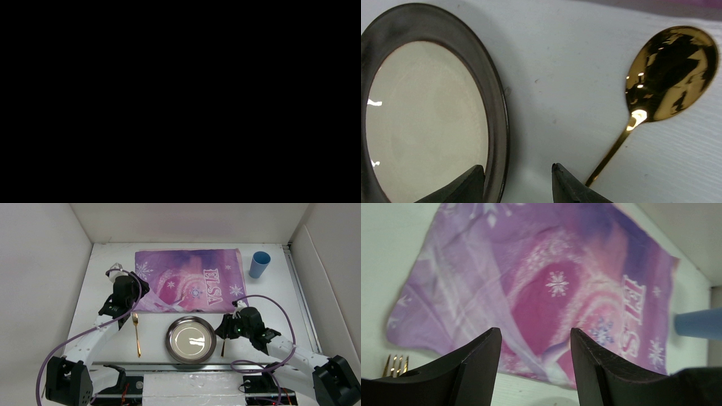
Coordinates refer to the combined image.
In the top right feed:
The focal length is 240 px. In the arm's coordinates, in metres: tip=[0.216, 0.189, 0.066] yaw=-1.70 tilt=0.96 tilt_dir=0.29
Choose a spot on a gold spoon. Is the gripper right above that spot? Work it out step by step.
Gold spoon: at (669, 73)
Spot straight below the gripper: (544, 161)
Offset right in the picture ≈ 0.081 m
Offset up in the picture ≈ 0.054 m
Picture right, in the arm's axes = (cos(yaw), sin(yaw)) = (cos(-1.70), sin(-1.70)) = (-0.129, -0.992)
Picture up, in the arm's axes = (-sin(yaw), cos(yaw)) = (0.992, -0.129)
Move = offset right · picture right + offset up · picture up = 0.081 · (-0.129, -0.992) + 0.054 · (0.992, -0.129) = (0.043, -0.087) m
New position = tip + move = (0.216, 0.189) + (0.043, -0.087) = (0.259, 0.102) m
Length of the move = √(0.043² + (-0.087)²) = 0.097 m
Lined up (within 0.02 m)? 0.097 ≥ 0.02, so no
